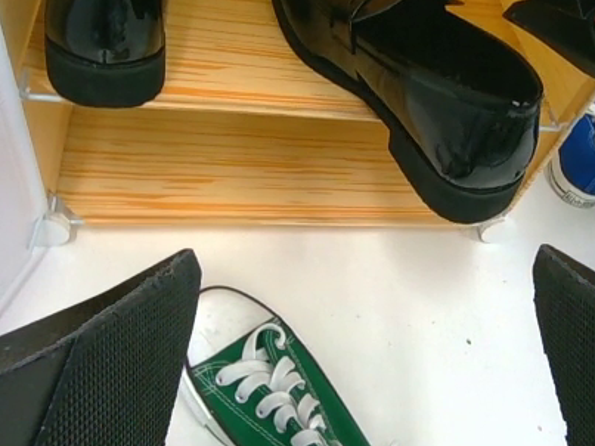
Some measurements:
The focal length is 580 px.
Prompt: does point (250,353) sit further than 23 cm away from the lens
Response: Yes.

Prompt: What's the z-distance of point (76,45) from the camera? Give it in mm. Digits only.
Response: 348

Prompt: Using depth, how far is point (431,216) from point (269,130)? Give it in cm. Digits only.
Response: 18.2

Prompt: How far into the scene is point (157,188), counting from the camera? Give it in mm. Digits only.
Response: 522

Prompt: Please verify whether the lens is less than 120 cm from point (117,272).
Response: Yes.

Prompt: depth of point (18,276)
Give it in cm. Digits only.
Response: 47.6

